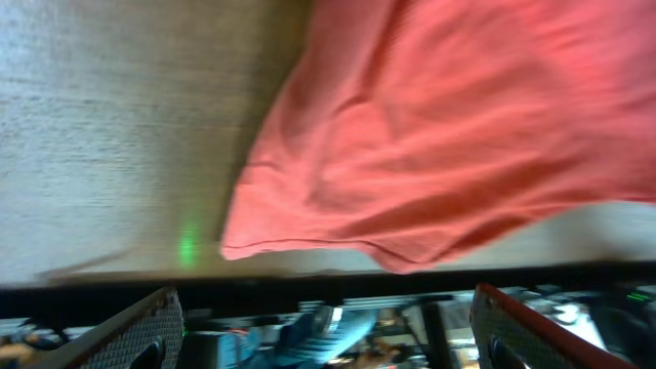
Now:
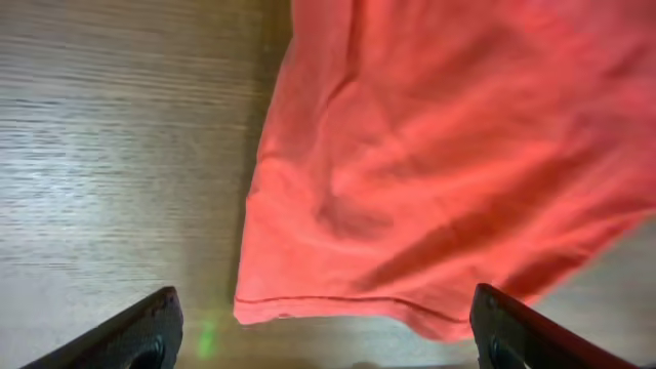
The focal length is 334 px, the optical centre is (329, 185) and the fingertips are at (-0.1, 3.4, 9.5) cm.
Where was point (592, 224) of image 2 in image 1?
[547, 206]
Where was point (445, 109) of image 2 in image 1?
[450, 125]
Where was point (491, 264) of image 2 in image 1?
[454, 231]
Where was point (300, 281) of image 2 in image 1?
[282, 231]
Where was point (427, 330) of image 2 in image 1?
[389, 264]
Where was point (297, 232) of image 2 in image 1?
[284, 205]
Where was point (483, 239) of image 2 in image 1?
[452, 215]
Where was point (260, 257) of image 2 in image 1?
[247, 221]
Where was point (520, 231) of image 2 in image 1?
[484, 212]
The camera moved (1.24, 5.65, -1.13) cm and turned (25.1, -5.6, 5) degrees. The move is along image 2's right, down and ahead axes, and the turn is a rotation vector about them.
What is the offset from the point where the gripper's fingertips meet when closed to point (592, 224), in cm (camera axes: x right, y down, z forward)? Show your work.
In image 1: (547, 206)
Lens distortion: small
With the camera's turn undone = (547, 206) rotated by (-25.1, 5.6, -5) degrees = (638, 350)
Parallax in y = 350 - 224 = 126 px
Pixels from centre = 350 - 185 = 165 px
Depth = (focal length * move down - pixels from centre * move ahead) / parallax = (334 * 5.65 - 165 * (-1.13)) / 126 = (1887.1 - (-186.45)) / 126 = 2073.55 / 126 = 16.5 cm
Right of the camera: about 13.2 cm
Down from the camera: about 2.0 cm
From the fingertips = (right, down, depth) - fingertips = (13.2, 2.0, 16.5) - (-0.1, 3.4, 9.5) = (13.3, -1.4, 7.0) cm
Between the fingers? no
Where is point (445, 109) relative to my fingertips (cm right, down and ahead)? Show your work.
In image 1: (450, 125)
Lens distortion: small
With the camera's turn undone = (450, 125) rotated by (-25.1, 5.6, -5) degrees = (491, 262)
Parallax in y = 262 - 109 = 153 px
Pixels from centre = 262 - 185 = 77 px
Depth = (focal length * move down - pixels from centre * move ahead) / parallax = (334 * 5.65 - 77 * (-1.13)) / 153 = (1887.1 - (-87.01)) / 153 = 1974.11 / 153 = 12.9 cm
Right of the camera = (x - centre x) * depth / focal length = (445 - 329) * 12.9 / 334 = 4.5 cm
Down from the camera = (y - centre y) * depth / focal length = (109 - 185) * 12.9 / 334 = -2.9 cm
From the fingertips = (right, down, depth) - fingertips = (4.5, -2.9, 12.9) - (-0.1, 3.4, 9.5) = (4.6, -6.3, 3.4) cm
Between the fingers? no
